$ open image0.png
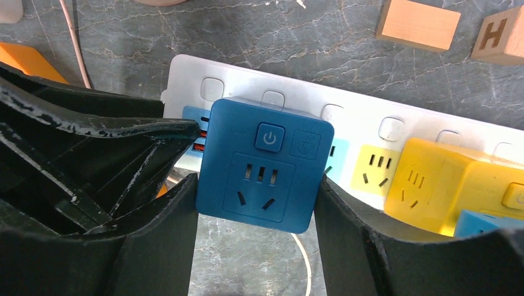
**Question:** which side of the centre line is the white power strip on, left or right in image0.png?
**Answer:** Right.

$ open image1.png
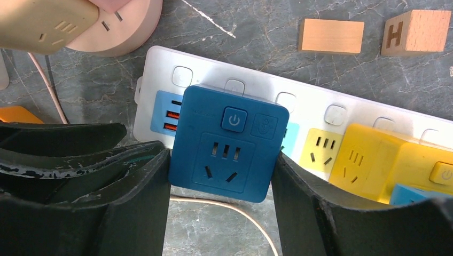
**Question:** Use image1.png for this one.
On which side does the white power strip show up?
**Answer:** Right.

